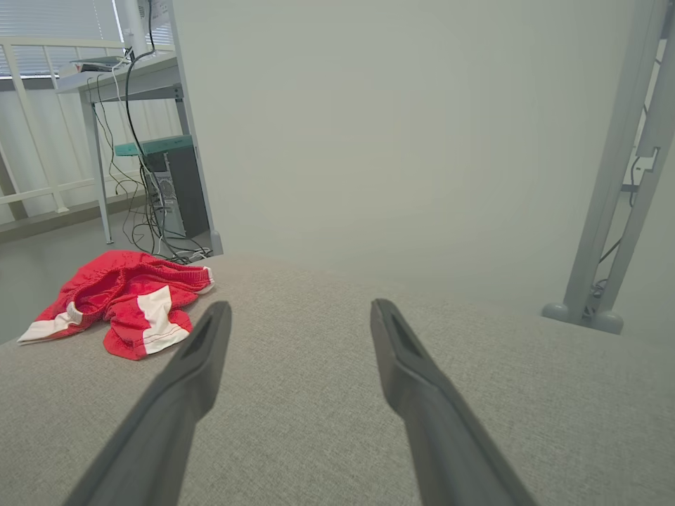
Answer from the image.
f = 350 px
Q: Please compute the straight-line distance between the surface at (x=231, y=105) and the surface at (x=100, y=362).
A: 76.4cm.
Q: Distance, the surface at (x=140, y=451) to the surface at (x=40, y=173)?
A: 242.7cm.
Q: What's farther from the viewpoint: the surface at (x=536, y=222) or the surface at (x=100, y=362)?
A: The surface at (x=536, y=222).
Q: how far is the surface at (x=40, y=440) from the surface at (x=536, y=222) in real life
A: 69.3cm.
Q: Distance from camera to the surface at (x=40, y=173): does it exceed 400cm? Answer yes or no.
A: No.
Q: From where this photo was taken, how far away is the surface at (x=100, y=299)?
A: 37.5cm.
Q: What's the depth to the surface at (x=231, y=105)?
A: 89.1cm.
